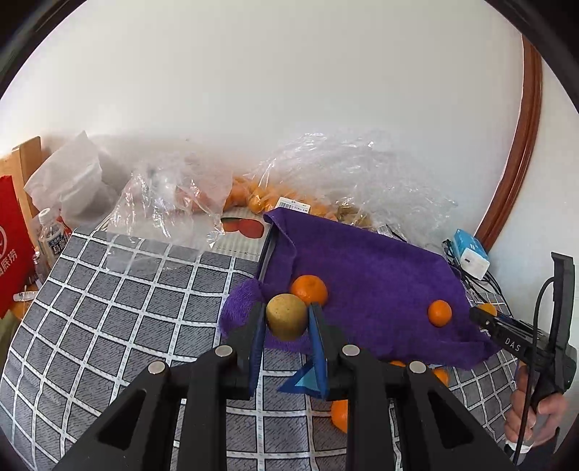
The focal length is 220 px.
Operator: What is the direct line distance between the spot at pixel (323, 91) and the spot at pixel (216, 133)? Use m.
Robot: 0.230 m
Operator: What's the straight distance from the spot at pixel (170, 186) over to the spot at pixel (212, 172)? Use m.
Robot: 0.085 m
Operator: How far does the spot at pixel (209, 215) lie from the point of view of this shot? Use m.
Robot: 0.278 m
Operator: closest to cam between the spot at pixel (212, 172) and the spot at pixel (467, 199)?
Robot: The spot at pixel (212, 172)
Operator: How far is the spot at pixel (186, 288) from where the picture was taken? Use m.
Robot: 0.224 m
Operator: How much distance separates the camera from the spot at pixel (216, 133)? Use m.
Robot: 0.391 m
